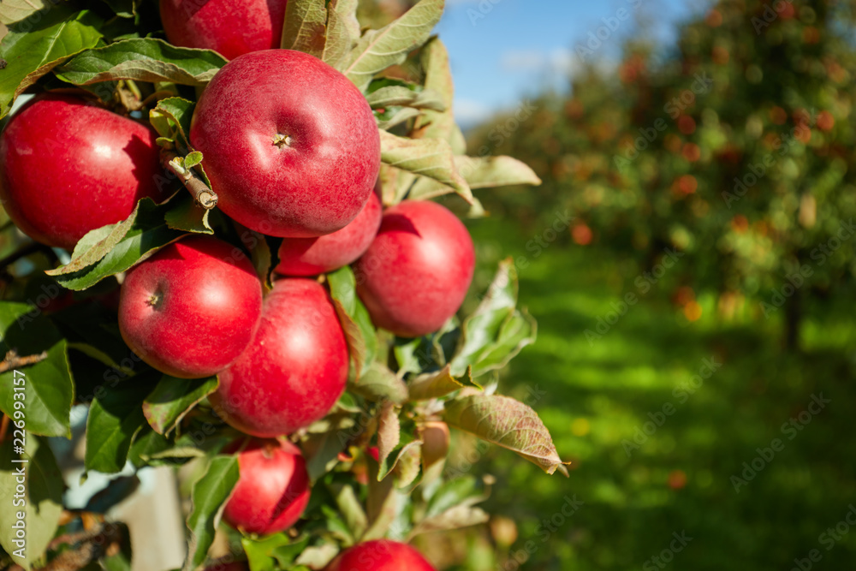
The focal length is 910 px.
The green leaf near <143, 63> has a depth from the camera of 371 millimetres.
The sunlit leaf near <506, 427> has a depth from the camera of 416 millimetres.
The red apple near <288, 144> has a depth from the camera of 369 millimetres.
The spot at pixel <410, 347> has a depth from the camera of 515 millimetres.
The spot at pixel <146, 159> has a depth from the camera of 396 millimetres.
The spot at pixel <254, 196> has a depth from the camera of 367 millimetres.
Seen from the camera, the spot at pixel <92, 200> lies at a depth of 388 millimetres.
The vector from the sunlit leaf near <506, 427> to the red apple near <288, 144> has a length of 161 millimetres.
